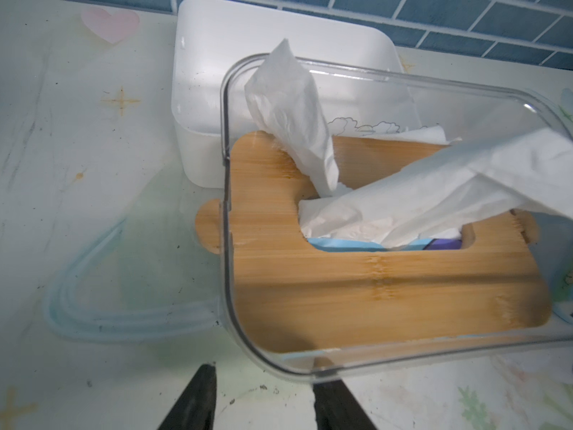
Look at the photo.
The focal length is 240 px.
- Which one, up or down in the camera frame, makes the tool point straight at the tissue paper seen at (x=477, y=180)? Format: JSON
- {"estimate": "up"}
- Quick one: is the tissue paper seen at (x=477, y=180) leftward of the tool tip? Format: JSON
- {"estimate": false}
- Robot, how far forward along the gripper's axis is the tissue paper seen at (x=477, y=180) from your fingertips (centimeters)? Format: JSON
- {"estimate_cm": 2.2}
